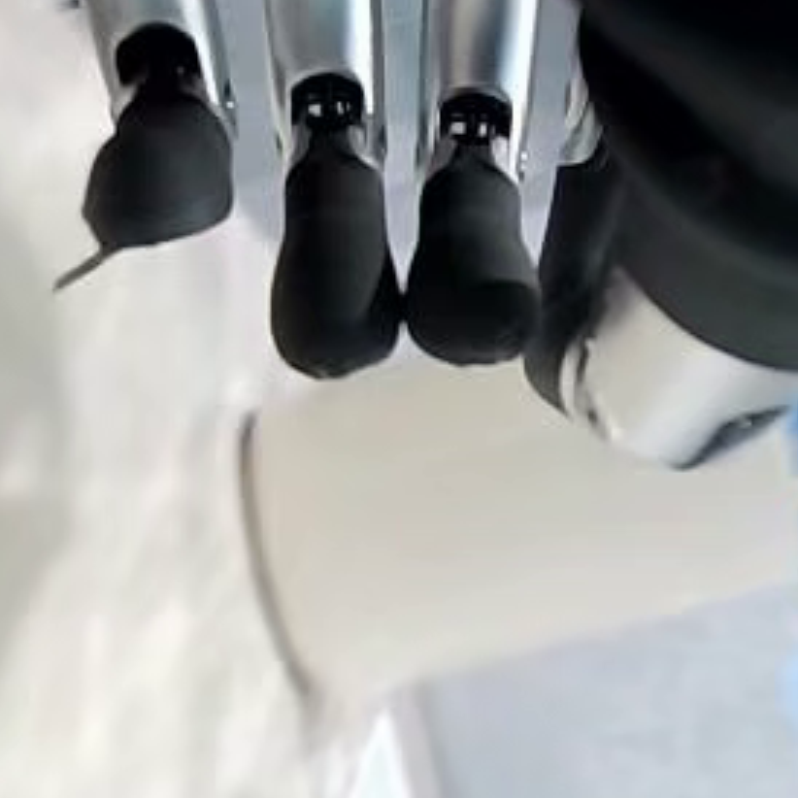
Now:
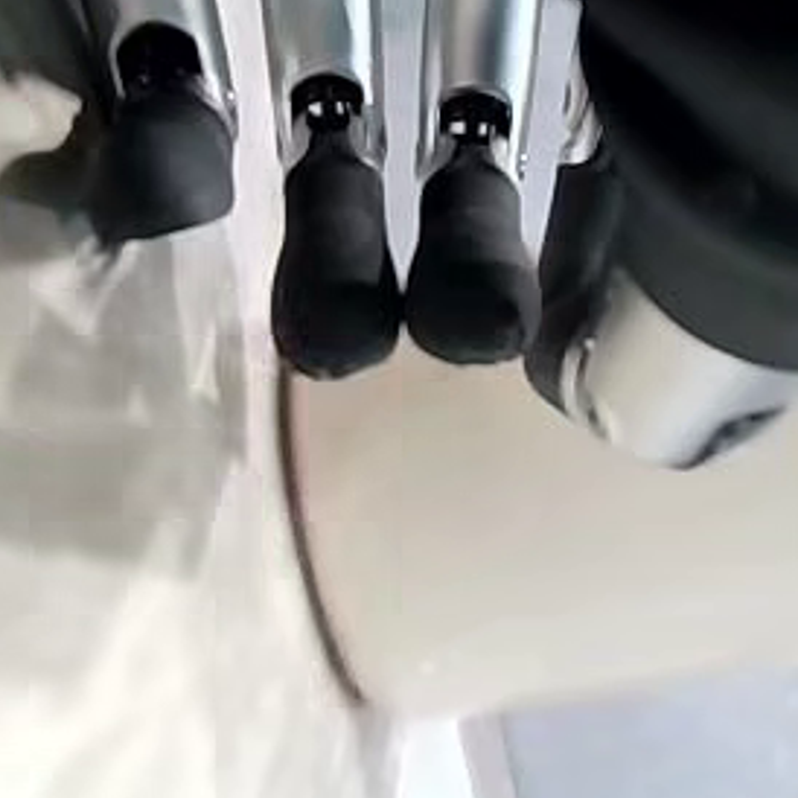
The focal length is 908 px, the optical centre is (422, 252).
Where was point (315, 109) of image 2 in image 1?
on the gripper
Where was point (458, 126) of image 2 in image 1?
on the gripper
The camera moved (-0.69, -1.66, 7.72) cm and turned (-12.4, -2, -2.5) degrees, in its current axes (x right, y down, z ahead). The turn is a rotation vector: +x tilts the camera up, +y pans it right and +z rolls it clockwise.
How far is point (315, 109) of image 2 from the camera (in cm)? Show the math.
Match in image 1: it moves with the camera, so can't triangulate
Depth: about 14.5 cm
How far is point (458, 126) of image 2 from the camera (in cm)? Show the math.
Match in image 1: it moves with the camera, so can't triangulate
Depth: about 14.0 cm
